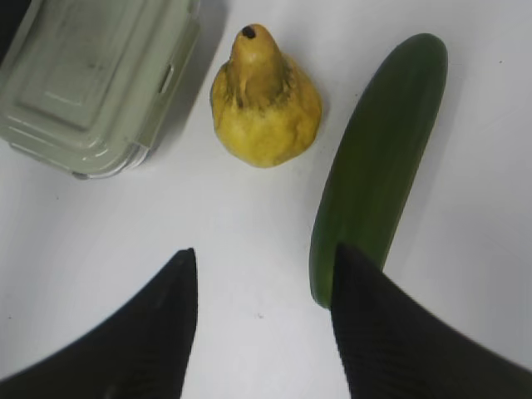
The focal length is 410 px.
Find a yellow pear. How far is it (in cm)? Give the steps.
Location: (266, 109)
Endpoints: (225, 65), (302, 152)
Size in pixels = sqrt((302 - 225)**2 + (152 - 65)**2) = 116 px
Real size ~ 6.9 cm
Distance from the camera = focal length * real size / size in pixels = 410 * 6.9 / 116 = 24.4 cm
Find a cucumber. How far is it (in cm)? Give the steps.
Location: (382, 159)
Endpoints: (325, 308), (422, 34)
Size in pixels = sqrt((422 - 325)**2 + (308 - 34)**2) = 291 px
Real size ~ 17.9 cm
Distance from the camera = focal length * real size / size in pixels = 410 * 17.9 / 291 = 25.2 cm
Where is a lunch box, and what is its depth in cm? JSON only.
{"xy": [92, 75], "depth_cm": 25.1}
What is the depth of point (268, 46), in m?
0.21
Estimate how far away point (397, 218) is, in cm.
24.0
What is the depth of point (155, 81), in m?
0.25
